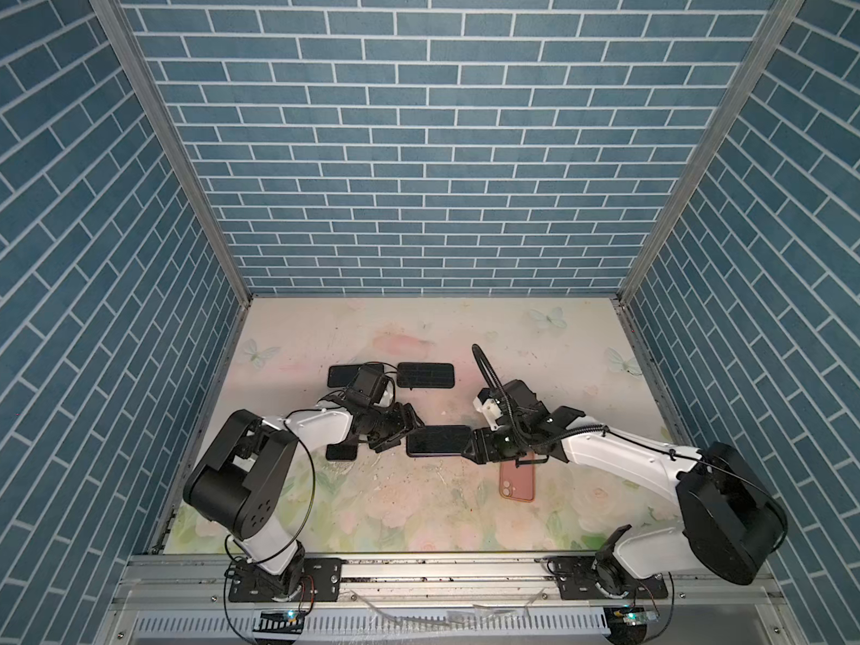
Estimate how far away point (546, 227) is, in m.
1.088
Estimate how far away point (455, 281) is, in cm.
123.7
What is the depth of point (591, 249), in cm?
114.3
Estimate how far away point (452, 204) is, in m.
1.030
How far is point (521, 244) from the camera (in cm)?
113.1
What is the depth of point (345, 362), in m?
1.078
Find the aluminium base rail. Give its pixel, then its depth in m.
(412, 598), 0.743 m
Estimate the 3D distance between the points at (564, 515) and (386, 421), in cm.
42.2
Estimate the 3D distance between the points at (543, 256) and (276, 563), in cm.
98.0
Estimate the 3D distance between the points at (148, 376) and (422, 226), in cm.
72.7
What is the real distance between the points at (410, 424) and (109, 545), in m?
0.584
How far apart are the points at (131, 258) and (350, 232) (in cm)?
50.5
